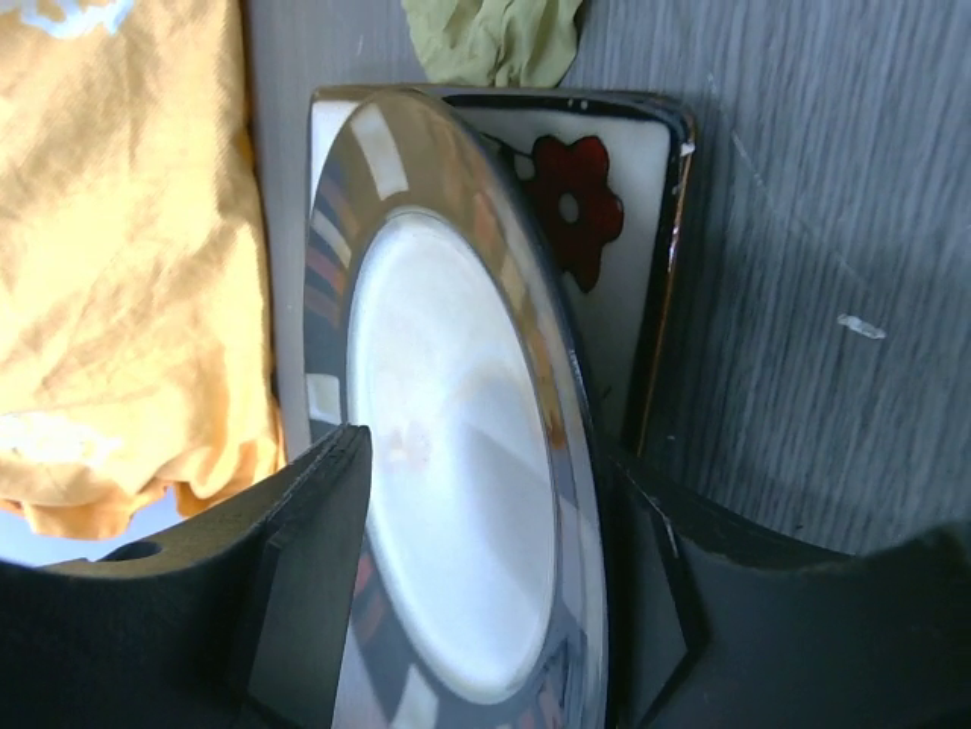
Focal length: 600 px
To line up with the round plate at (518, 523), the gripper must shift right.
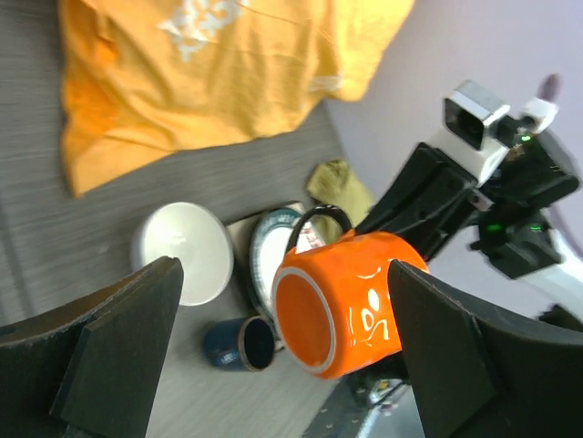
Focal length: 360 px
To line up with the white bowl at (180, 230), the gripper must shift left.
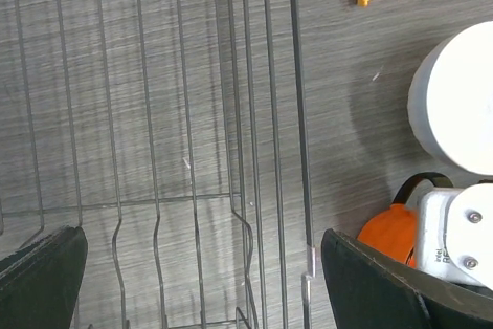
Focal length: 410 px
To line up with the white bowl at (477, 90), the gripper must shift right.
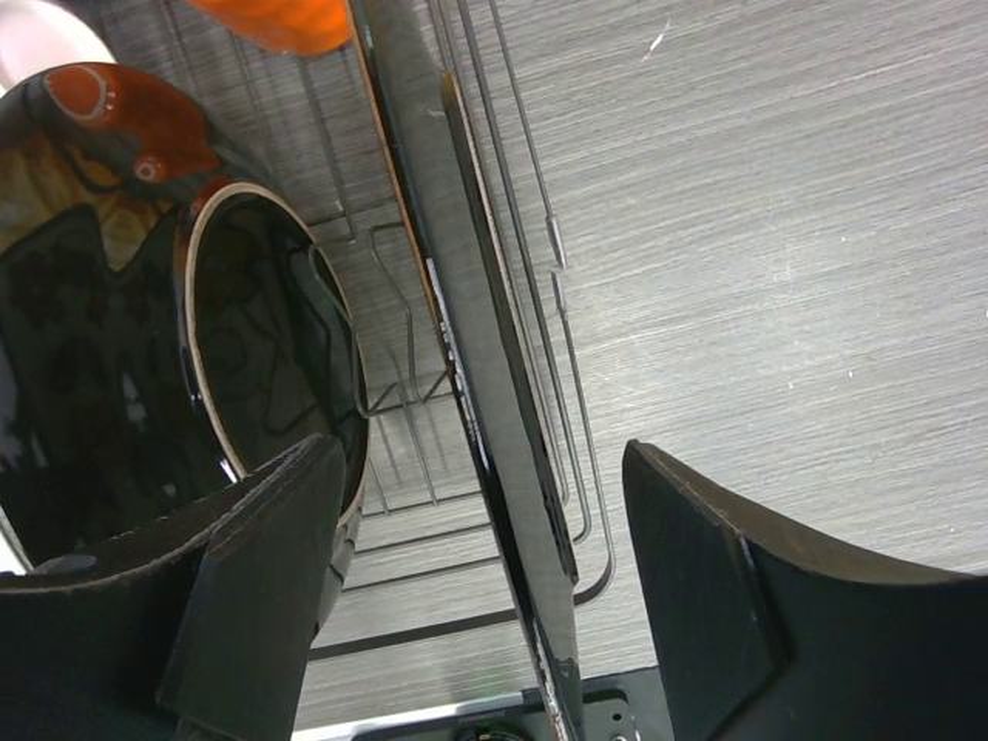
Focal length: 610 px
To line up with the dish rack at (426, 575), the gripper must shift left.
